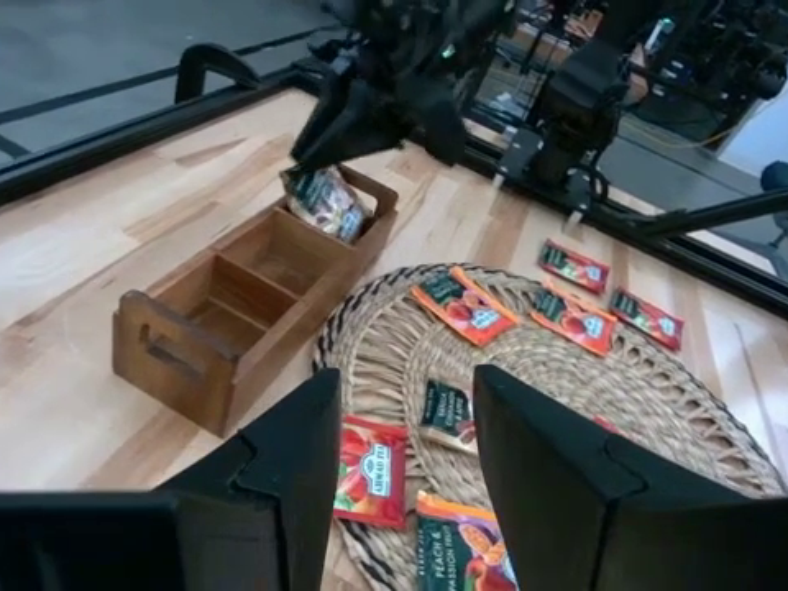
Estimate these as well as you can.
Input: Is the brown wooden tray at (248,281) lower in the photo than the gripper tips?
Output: No.
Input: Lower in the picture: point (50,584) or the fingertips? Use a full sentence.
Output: Point (50,584) is lower in the picture.
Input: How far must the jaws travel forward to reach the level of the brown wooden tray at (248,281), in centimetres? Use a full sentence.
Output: To be level with the brown wooden tray at (248,281), the gripper must still advance 22.9 centimetres.
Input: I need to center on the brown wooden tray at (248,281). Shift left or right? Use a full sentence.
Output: In this image, the brown wooden tray at (248,281) sits on the gripper's left.
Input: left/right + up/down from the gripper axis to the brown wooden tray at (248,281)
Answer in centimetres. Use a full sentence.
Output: The sideways and vertical offset from the gripper's axis to the brown wooden tray at (248,281) is 8.4 centimetres to the left and 5.1 centimetres down.
